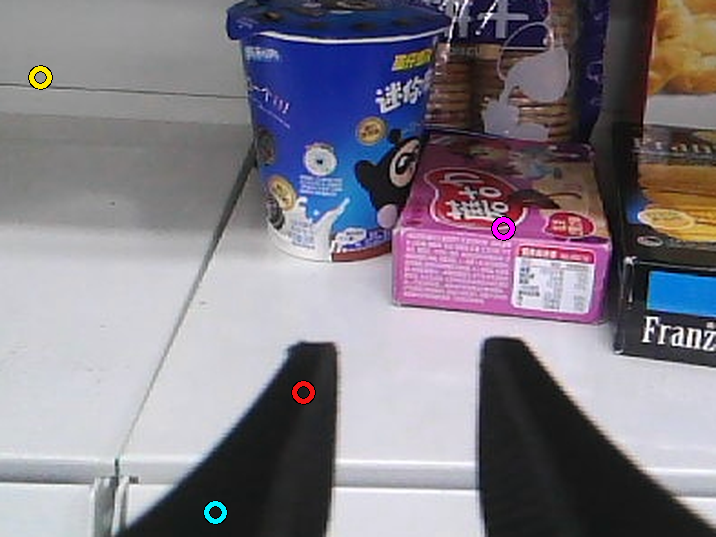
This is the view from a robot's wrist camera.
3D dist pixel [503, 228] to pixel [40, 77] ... 37.3 centimetres.
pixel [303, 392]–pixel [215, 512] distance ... 2.3 centimetres.
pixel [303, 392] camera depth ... 10.0 centimetres.
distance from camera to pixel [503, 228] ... 35.8 centimetres.
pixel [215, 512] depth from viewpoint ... 7.9 centimetres.
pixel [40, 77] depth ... 59.6 centimetres.
